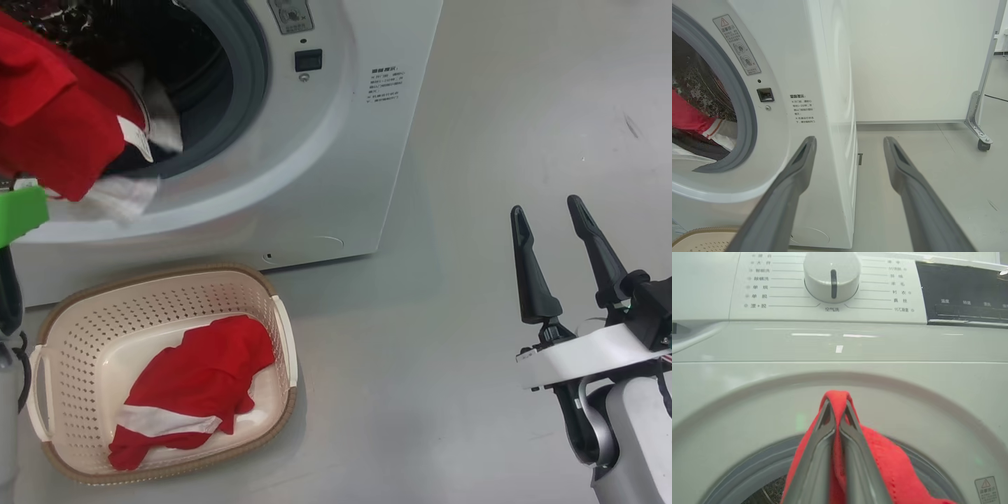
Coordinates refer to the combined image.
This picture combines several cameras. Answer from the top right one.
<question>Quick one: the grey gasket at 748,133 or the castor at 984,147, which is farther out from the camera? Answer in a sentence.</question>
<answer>In this photo, of the castor at 984,147 and the grey gasket at 748,133, the more distant one is the castor.</answer>
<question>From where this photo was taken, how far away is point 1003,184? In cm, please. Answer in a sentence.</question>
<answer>Point 1003,184 is at a depth of 58.1 cm.</answer>
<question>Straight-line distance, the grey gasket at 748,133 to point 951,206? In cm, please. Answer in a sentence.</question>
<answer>The distance separating the grey gasket at 748,133 and point 951,206 is roughly 61.9 cm.</answer>
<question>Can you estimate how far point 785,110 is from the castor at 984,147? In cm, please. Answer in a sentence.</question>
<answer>Taking depth into account, the castor at 984,147 and point 785,110 are 86.2 cm apart.</answer>
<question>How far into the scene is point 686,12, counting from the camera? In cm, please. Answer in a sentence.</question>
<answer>By my estimate, point 686,12 is 20.3 cm from the camera.</answer>
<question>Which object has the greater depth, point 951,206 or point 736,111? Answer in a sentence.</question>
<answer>In terms of distance to the camera, between point 951,206 and point 736,111 the larger belongs to point 951,206.</answer>
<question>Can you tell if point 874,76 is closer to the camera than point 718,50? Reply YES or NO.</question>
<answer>NO.</answer>
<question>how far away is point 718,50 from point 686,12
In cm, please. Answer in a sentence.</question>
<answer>Going straight from point 686,12 to point 718,50 covers 5.4 cm.</answer>
